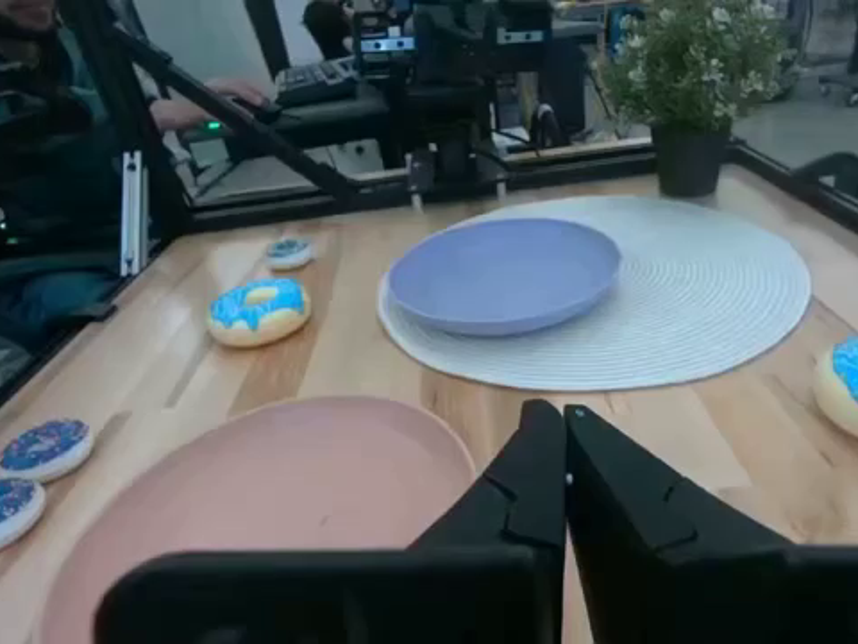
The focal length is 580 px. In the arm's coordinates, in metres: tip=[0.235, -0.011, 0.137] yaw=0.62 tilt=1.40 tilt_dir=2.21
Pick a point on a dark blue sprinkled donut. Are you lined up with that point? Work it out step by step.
Dark blue sprinkled donut: at (45, 440)
Spot straight below the gripper: below the image
Error right in the image ≈ -0.313 m
Error up in the image ≈ 0.190 m
Image right, in the arm's axes = (cos(yaw), sin(yaw)) = (cos(0.62), sin(0.62)) = (0.814, 0.581)
Image up, in the arm's axes = (-sin(yaw), cos(yaw)) = (-0.581, 0.814)
Move = error right × image right + error up × image up = -0.313 × (0.814, 0.581) + 0.190 × (-0.581, 0.814) = (-0.365, -0.027) m
Goal = tip + move = (0.235, -0.011) + (-0.365, -0.027) = (-0.130, -0.038) m
Distance to move = √((-0.365)² + (-0.027)²) = 0.366 m
Lined up (within 0.02 m)? 0.366 ≥ 0.02, so no
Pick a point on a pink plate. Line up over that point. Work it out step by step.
Pink plate: at (328, 473)
Spot straight below the gripper: below the image
Error right in the image ≈ -0.120 m
Error up in the image ≈ 0.153 m
Image right, in the arm's axes = (cos(yaw), sin(yaw)) = (cos(0.62), sin(0.62)) = (0.814, 0.581)
Image up, in the arm's axes = (-sin(yaw), cos(yaw)) = (-0.581, 0.814)
Move = error right × image right + error up × image up = -0.120 × (0.814, 0.581) + 0.153 × (-0.581, 0.814) = (-0.187, 0.055) m
Goal = tip + move = (0.235, -0.011) + (-0.187, 0.055) = (0.048, 0.044) m
Distance to move = √((-0.187)² + 0.055²) = 0.195 m
Lined up before moving (within 0.02 m)? 0.195 ≥ 0.02, so no
